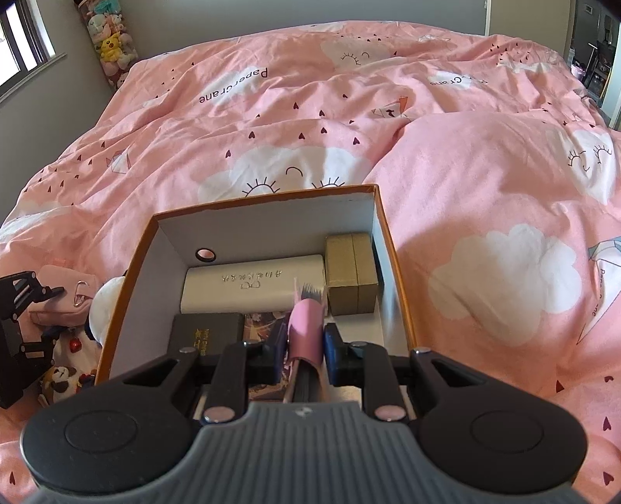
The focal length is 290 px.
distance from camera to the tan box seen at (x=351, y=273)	25.5 centimeters.
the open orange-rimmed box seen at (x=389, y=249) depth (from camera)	20.7 centimeters.
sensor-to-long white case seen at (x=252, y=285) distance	29.6 centimeters.
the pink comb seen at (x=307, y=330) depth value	12.8 centimeters.
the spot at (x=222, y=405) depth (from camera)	5.9 centimeters.
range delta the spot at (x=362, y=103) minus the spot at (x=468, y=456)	43.7 centimeters.
